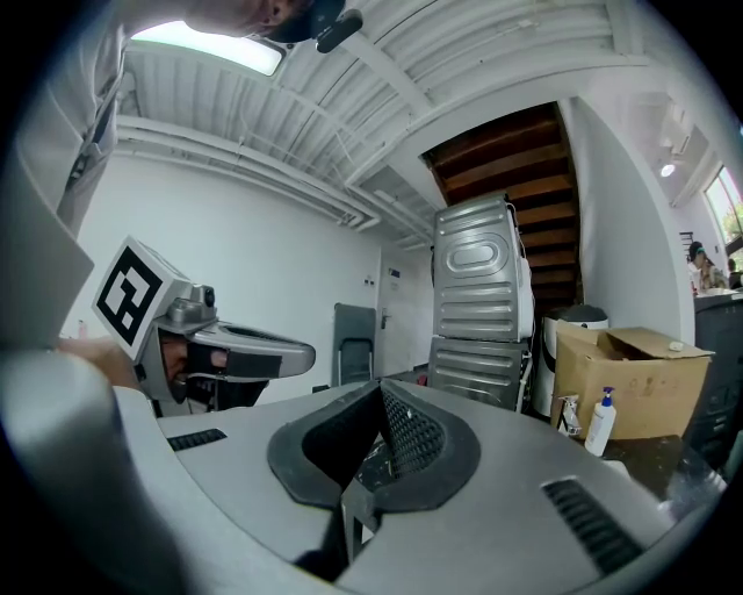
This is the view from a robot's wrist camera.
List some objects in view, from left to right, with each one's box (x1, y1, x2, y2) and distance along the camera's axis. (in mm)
1. white door: [375, 255, 419, 377]; 2929 mm
2. gray metal appliance: [428, 193, 534, 410]; 813 mm

